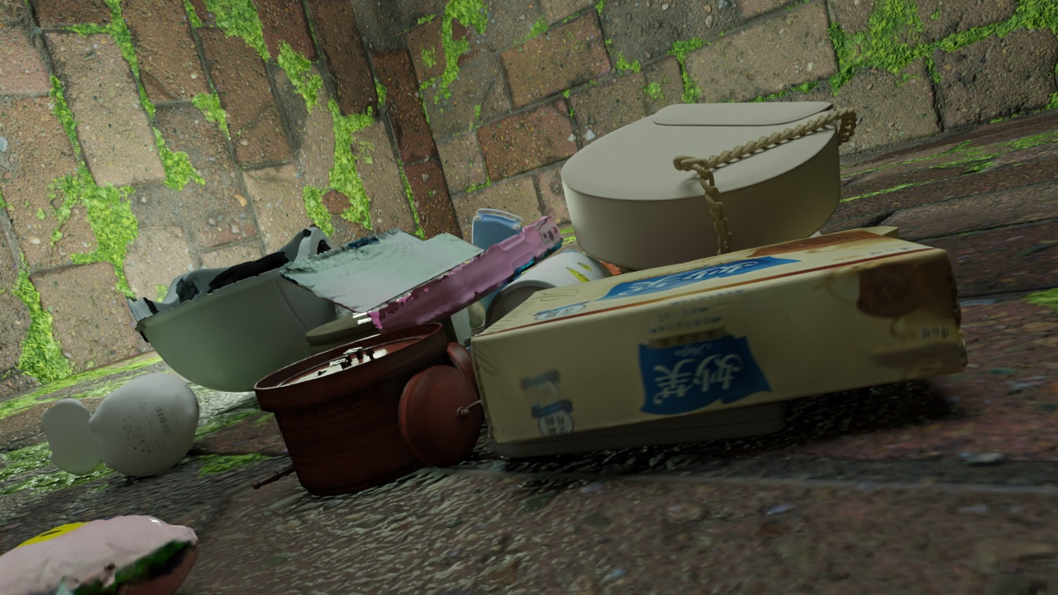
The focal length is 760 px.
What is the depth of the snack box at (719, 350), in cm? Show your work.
Opposite edges: (475, 372), (957, 293)
Real size ≈ 25.6 cm
Apparent size = √((957 − 475)² + (372 − 293)²) = 488 px
Depth = focal length × real size ÷ apparent size = 760 × 25.6 ÷ 488 = 39.9 cm
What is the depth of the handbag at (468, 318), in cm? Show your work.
Opposite edges: (353, 317), (462, 264)
Real size ≈ 13.5 cm
Apparent size = √((462 − 353)² + (317 − 264)²) = 121 px
Depth = focal length × real size ÷ apparent size = 760 × 13.5 ÷ 121 = 84.8 cm
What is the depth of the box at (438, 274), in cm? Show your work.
Opposite edges: (290, 281), (557, 225)
Real size ≈ 22.5 cm
Apparent size = √((557 − 290)² + (281 − 225)²) = 273 px
Depth = focal length × real size ÷ apparent size = 760 × 22.5 ÷ 273 = 62.6 cm
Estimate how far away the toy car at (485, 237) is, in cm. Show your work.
Opposite edges: (521, 218), (484, 310)
Real size ≈ 11.3 cm
Apparent size = √((521 − 484)² + (310 − 218)²) = 99 px
Depth = focal length × real size ÷ apparent size = 760 × 11.3 ÷ 99 = 86.7 cm
